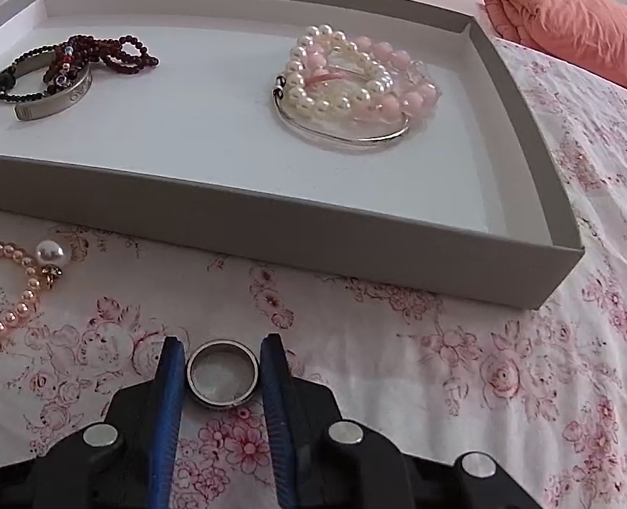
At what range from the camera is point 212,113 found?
0.647 ft

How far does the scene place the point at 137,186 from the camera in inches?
4.84

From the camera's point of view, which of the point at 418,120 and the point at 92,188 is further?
the point at 418,120

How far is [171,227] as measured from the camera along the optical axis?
5.43 inches

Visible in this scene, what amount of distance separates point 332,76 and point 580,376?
176 millimetres

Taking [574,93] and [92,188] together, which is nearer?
[92,188]

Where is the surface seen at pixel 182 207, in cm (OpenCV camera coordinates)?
(-3.9, -1.4, 12.8)

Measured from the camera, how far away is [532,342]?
0.477ft

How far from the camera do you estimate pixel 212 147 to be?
18.3 cm

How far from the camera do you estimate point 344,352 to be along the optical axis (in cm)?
13.4

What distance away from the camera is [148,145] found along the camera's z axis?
179mm

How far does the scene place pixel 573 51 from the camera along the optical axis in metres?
0.86

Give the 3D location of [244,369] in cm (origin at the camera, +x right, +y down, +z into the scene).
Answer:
(-1.9, 3.4, 12.4)

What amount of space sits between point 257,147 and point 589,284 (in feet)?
0.53

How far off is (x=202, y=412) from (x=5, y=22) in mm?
294

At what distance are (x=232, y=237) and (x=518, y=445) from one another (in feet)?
0.38
